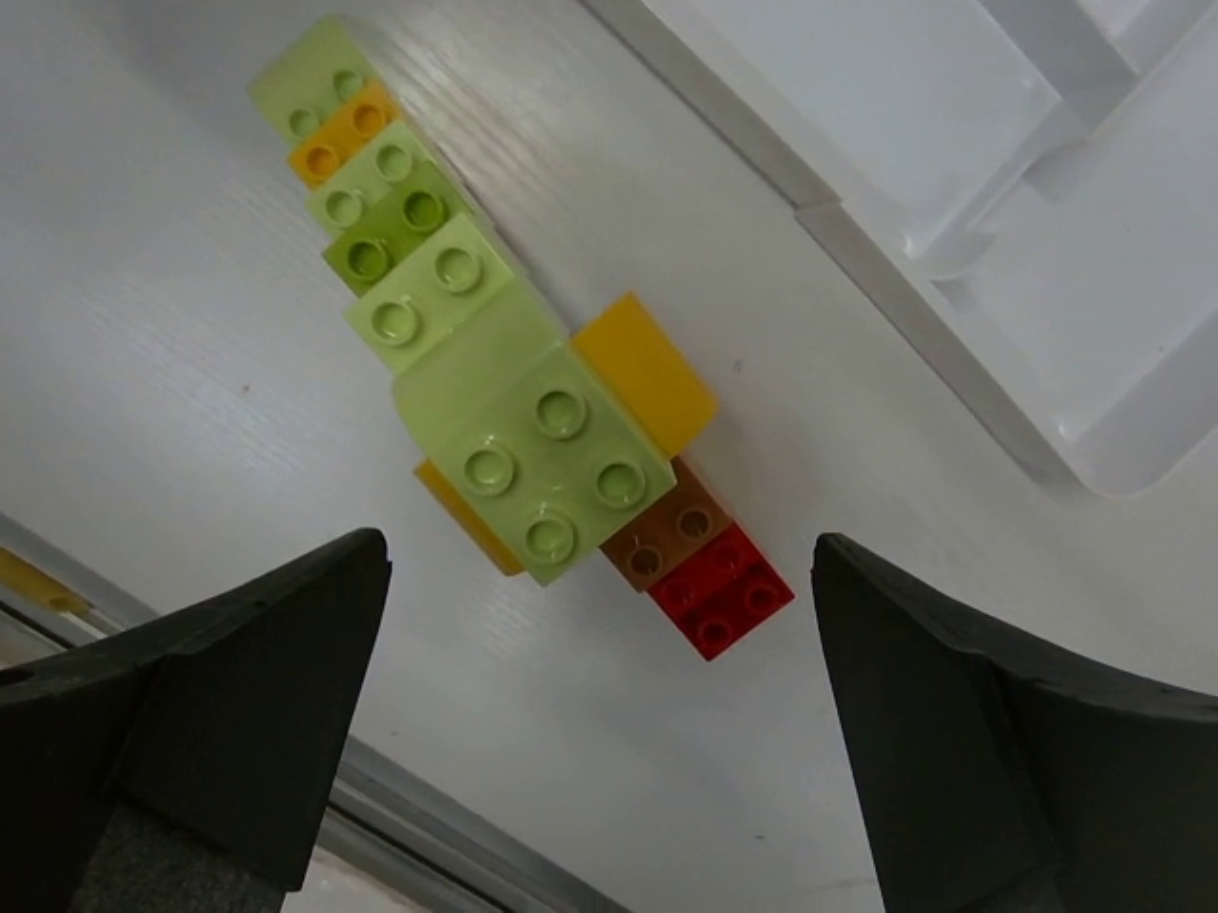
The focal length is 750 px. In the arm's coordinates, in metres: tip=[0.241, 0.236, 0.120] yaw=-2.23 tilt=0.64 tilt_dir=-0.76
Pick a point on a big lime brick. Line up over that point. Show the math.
Big lime brick: pixel (545, 447)
Spot straight below the gripper: (596, 547)
Offset right in the image: about -0.009 m
Offset up in the image: about 0.023 m
Image right, in the arm's axes = (cos(yaw), sin(yaw)) = (cos(-2.23), sin(-2.23)) = (-0.612, -0.790)
Image up, in the arm's axes = (-sin(yaw), cos(yaw)) = (0.790, -0.612)
Move = offset right * image right + offset up * image up = -0.009 * (-0.612, -0.790) + 0.023 * (0.790, -0.612) = (0.024, -0.007) m
New position = tip + move = (0.241, 0.236) + (0.024, -0.007) = (0.265, 0.229) m
Length of the move = sqrt(0.024^2 + (-0.007)^2) = 0.025 m
Lined up before the move (within 0.02 m)? 0.025 >= 0.02, so no
